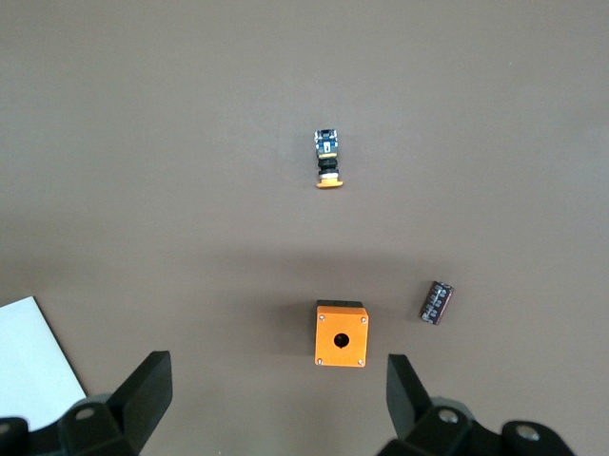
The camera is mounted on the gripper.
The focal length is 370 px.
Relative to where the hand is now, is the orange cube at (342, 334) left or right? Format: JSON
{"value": "right"}
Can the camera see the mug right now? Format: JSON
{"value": false}
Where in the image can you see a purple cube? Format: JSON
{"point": null}
